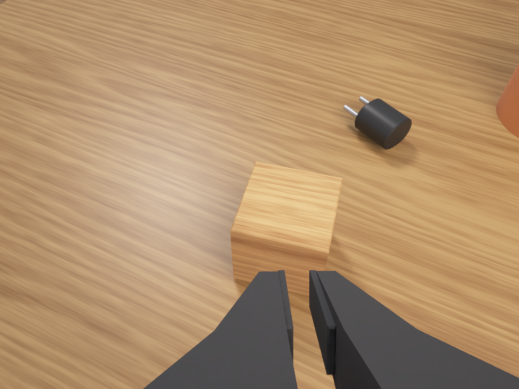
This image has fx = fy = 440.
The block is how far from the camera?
9.5 inches
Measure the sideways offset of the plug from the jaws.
right by 3.3 inches
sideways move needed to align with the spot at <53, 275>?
left by 5.7 inches
